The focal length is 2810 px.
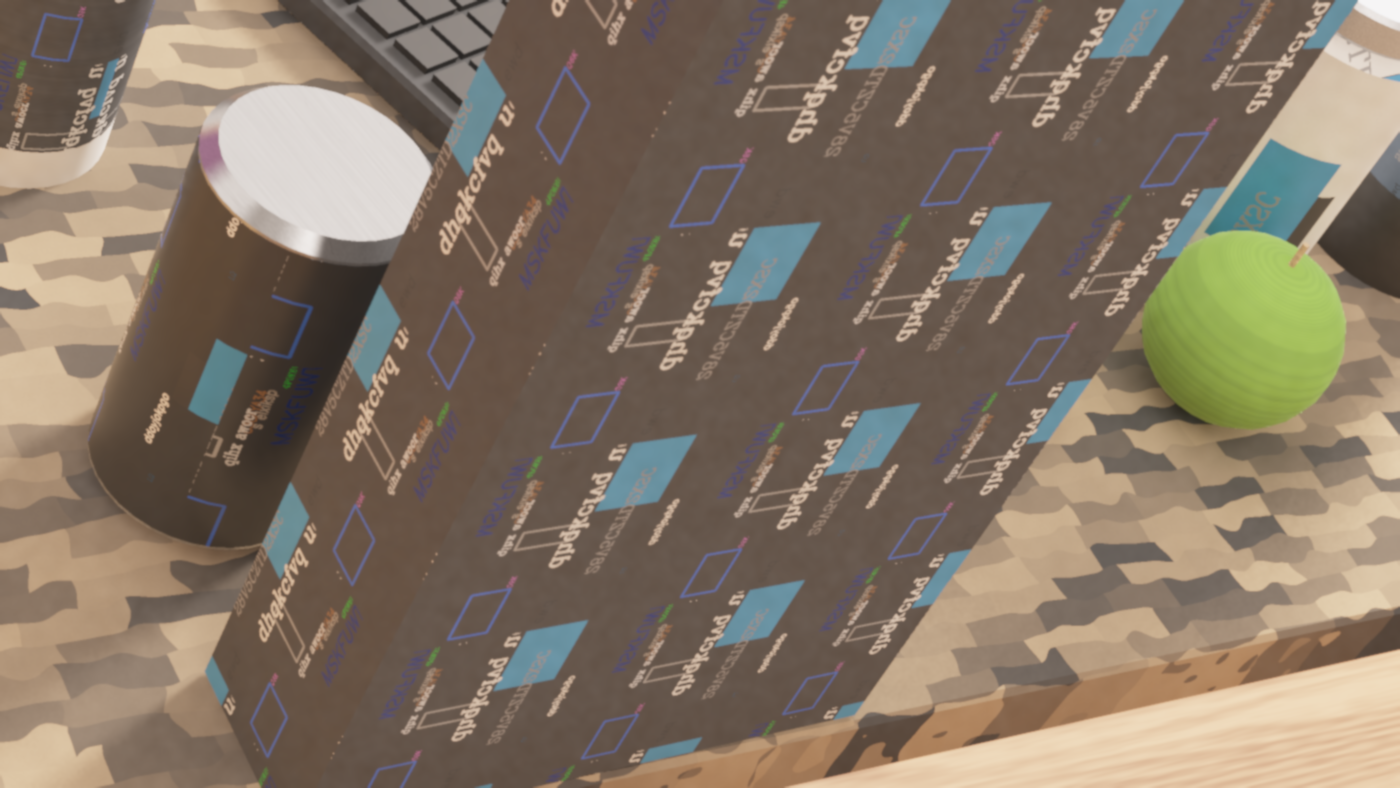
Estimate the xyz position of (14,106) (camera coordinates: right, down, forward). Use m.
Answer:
(-0.203, -0.085, 0.830)

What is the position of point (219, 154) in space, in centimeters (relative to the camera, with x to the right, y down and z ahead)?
(-12.2, -6.1, 71.2)

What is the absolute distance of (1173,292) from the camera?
98.8 centimetres

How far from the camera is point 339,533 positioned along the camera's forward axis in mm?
687

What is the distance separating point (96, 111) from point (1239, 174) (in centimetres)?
41.2

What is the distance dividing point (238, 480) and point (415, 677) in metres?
0.100

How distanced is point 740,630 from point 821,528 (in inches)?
1.66

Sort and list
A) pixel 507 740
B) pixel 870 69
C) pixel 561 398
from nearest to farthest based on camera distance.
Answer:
pixel 870 69 → pixel 561 398 → pixel 507 740

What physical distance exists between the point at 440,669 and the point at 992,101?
20.0 centimetres

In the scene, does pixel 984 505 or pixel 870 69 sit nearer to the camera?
pixel 870 69

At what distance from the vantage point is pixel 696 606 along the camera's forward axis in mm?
735

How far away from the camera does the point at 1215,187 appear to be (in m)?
0.698

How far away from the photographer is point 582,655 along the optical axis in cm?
72.5

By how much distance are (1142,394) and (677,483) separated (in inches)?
14.63

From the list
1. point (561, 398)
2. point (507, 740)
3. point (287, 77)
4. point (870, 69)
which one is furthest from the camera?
point (287, 77)

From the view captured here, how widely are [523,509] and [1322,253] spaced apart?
563 mm

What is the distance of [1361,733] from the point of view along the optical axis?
94.30 inches

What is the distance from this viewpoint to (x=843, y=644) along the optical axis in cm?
79.8

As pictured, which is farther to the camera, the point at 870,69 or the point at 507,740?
the point at 507,740

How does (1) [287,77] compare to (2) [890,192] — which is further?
(1) [287,77]

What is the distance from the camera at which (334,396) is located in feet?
2.236

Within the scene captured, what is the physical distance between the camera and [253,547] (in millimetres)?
792

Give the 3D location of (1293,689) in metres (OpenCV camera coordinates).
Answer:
(0.507, 0.253, 2.400)
